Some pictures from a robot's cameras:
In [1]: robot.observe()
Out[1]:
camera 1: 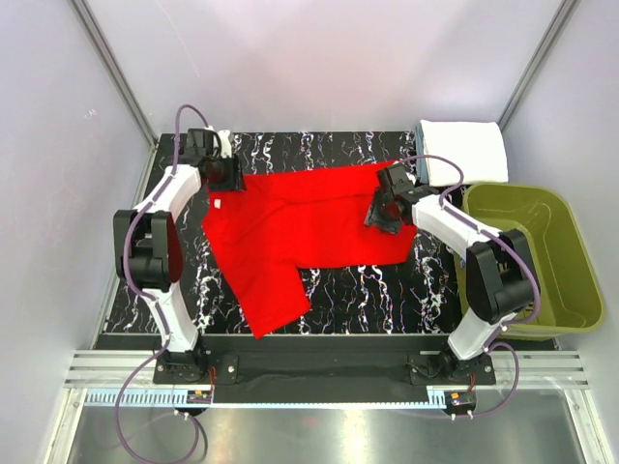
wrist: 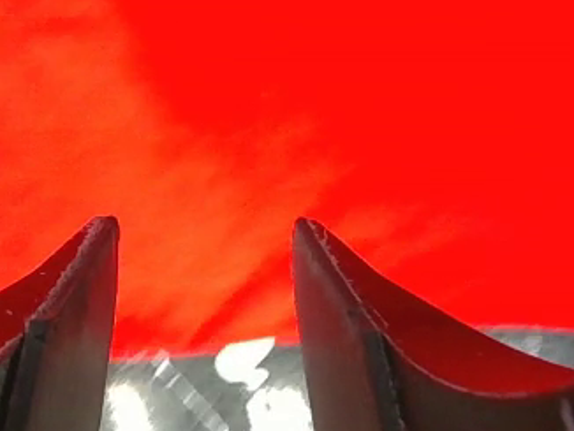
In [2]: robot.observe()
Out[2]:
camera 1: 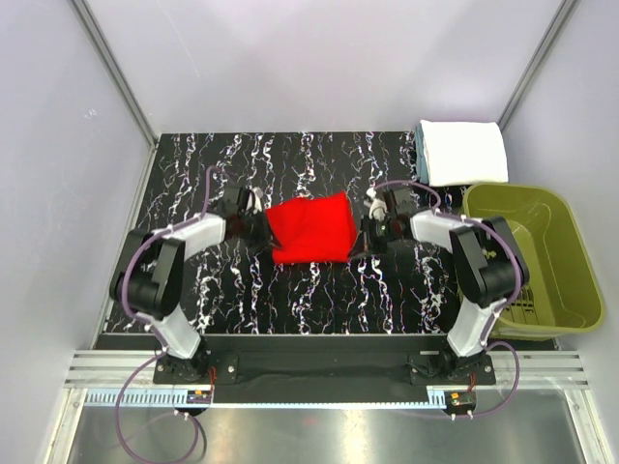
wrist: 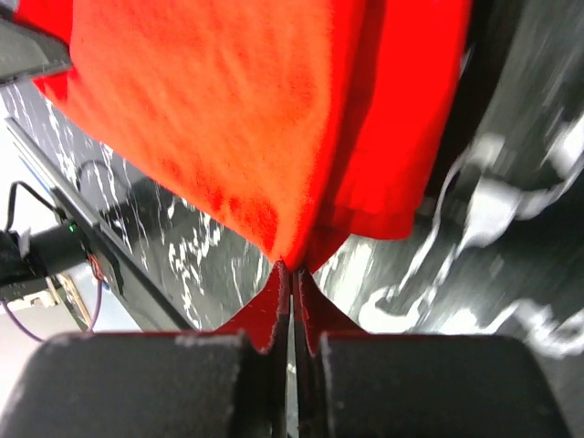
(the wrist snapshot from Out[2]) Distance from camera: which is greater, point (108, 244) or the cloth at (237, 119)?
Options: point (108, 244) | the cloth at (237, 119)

point (108, 244)

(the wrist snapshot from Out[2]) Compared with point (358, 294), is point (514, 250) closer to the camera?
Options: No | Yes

Yes

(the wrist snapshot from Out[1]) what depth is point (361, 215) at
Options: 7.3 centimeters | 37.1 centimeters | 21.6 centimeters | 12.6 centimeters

21.6 centimeters

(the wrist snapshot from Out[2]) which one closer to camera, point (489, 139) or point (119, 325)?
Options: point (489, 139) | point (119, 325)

point (489, 139)

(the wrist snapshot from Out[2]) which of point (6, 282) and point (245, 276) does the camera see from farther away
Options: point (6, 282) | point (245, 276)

point (6, 282)

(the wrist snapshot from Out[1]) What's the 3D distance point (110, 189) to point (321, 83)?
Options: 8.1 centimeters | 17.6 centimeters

8.1 centimeters

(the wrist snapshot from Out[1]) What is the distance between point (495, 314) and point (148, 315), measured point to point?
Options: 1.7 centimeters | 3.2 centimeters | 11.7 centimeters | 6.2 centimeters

11.7 centimeters

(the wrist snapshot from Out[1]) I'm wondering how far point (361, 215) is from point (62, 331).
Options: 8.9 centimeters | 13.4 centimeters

13.4 centimeters

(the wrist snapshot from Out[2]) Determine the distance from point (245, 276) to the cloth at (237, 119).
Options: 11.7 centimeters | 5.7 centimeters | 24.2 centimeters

11.7 centimeters

